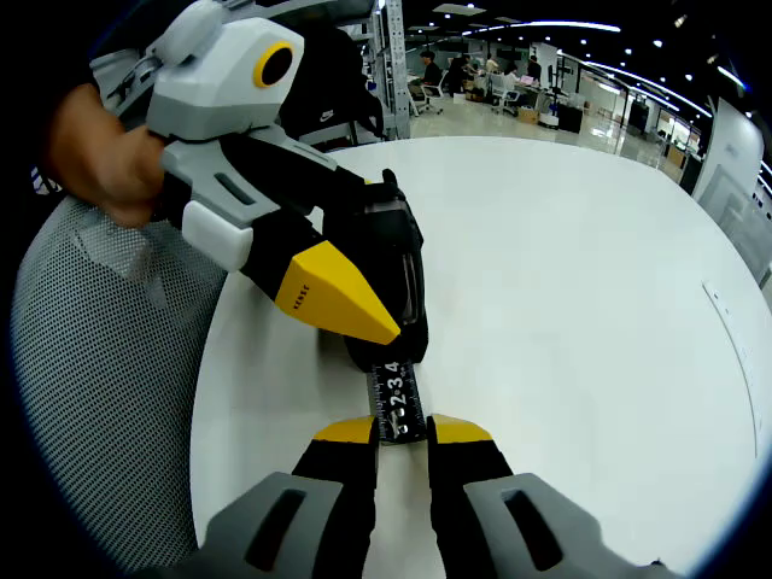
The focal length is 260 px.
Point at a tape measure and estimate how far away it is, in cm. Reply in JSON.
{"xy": [392, 382], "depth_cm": 13.1}
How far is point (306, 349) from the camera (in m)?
0.16
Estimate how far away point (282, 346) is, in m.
0.17
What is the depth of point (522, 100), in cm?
307.4
